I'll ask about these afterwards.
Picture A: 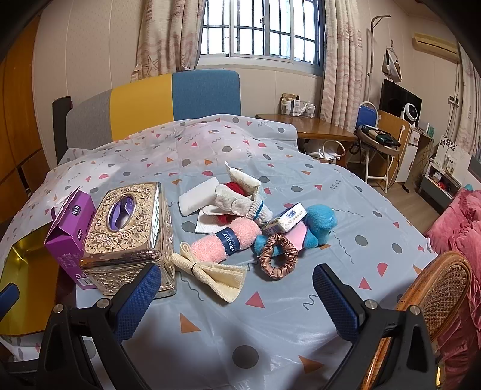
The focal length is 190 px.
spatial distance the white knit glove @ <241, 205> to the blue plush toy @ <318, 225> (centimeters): 14.1
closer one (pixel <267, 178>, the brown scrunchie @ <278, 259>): brown scrunchie @ <278, 259>
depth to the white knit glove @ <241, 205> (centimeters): 33.2
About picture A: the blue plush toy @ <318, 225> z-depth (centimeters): 27.9
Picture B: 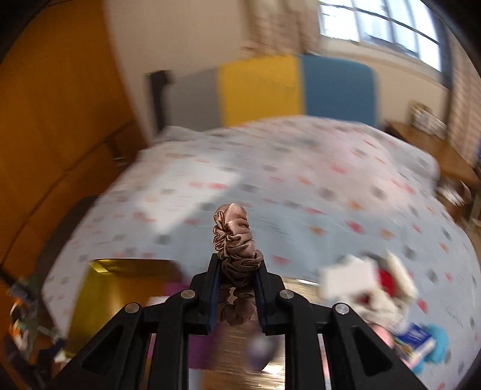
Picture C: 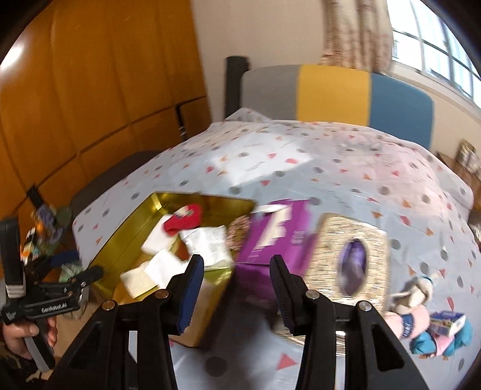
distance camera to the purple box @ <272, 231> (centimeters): 19.0
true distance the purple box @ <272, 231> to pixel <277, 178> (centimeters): 33.3
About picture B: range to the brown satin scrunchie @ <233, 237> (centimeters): 10.0
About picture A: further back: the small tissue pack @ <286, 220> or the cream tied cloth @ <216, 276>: small tissue pack
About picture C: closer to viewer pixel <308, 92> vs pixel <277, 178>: pixel <277, 178>
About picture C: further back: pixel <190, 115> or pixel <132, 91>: pixel <190, 115>
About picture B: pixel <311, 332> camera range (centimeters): 5.1
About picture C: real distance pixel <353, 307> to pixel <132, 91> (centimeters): 133.1
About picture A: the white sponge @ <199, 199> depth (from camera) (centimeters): 37.2
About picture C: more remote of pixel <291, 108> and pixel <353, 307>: pixel <291, 108>
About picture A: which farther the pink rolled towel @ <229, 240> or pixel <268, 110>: pixel <268, 110>
